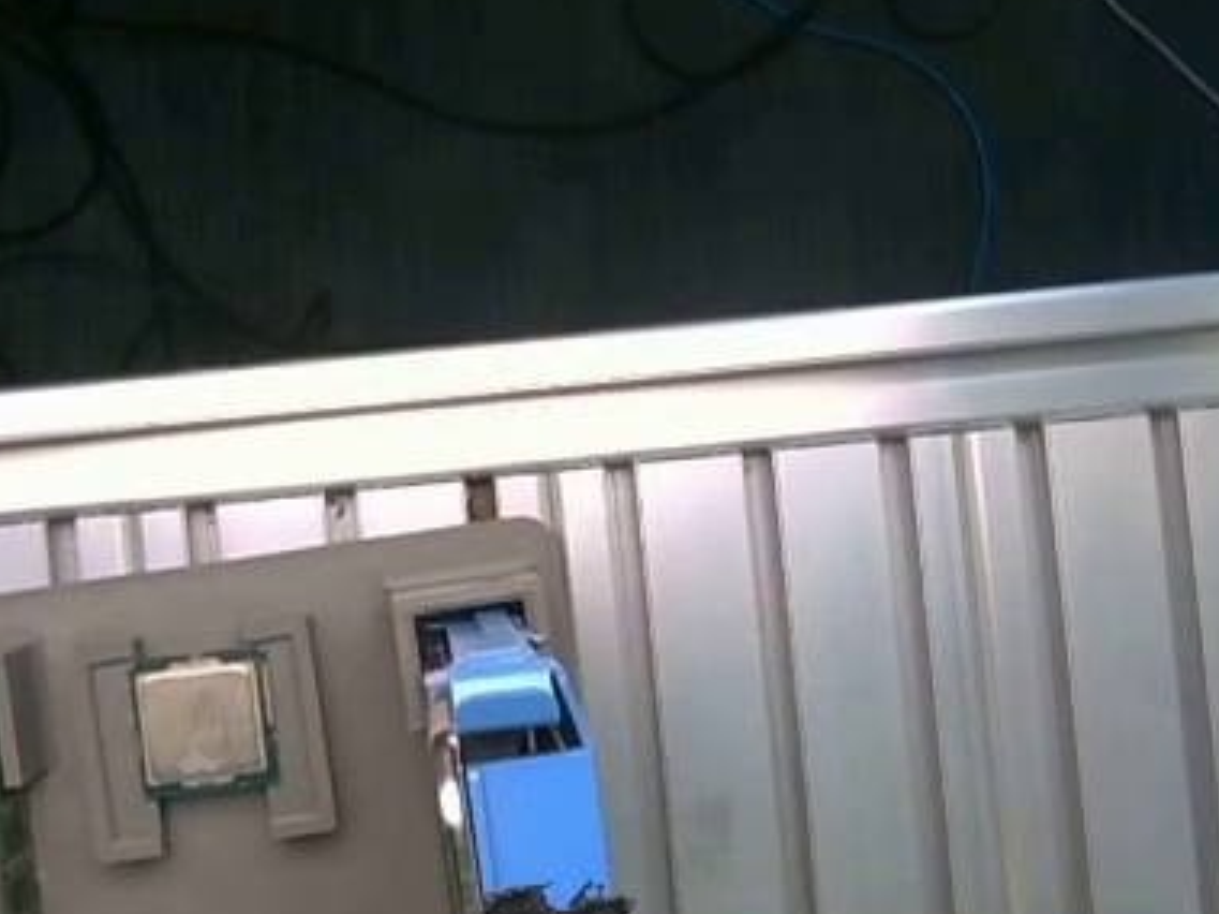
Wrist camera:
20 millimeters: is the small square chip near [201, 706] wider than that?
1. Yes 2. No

1. Yes

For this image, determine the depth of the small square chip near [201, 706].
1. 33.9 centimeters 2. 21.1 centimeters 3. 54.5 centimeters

1. 33.9 centimeters

